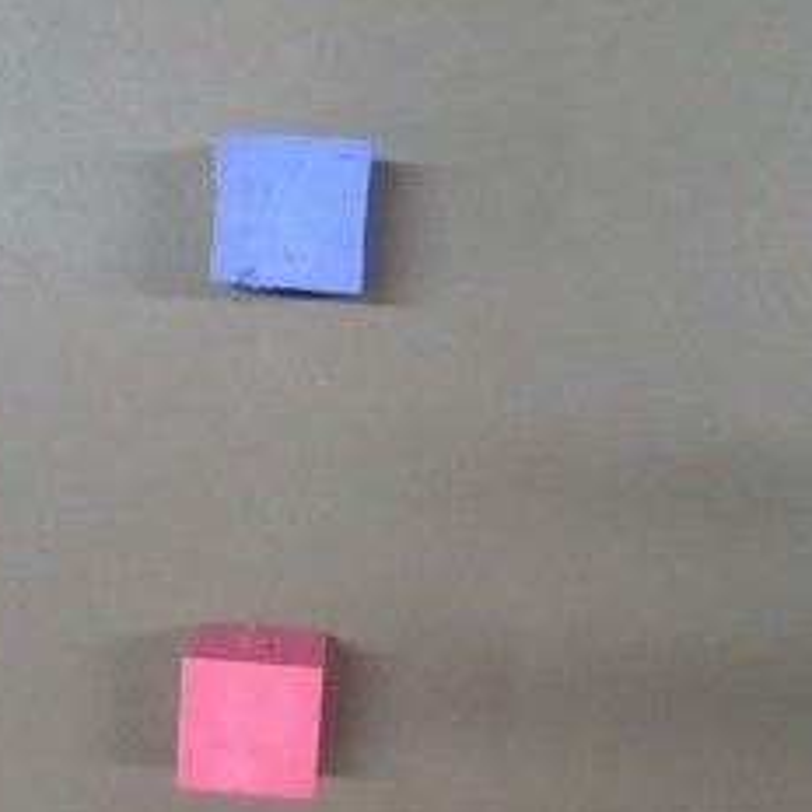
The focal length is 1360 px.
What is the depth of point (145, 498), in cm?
61.8
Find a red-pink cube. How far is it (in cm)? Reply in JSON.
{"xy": [257, 715], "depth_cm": 57.7}
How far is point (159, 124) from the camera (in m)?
0.585
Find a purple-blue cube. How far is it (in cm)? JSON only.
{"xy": [288, 211], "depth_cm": 53.4}
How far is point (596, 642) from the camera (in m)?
0.622
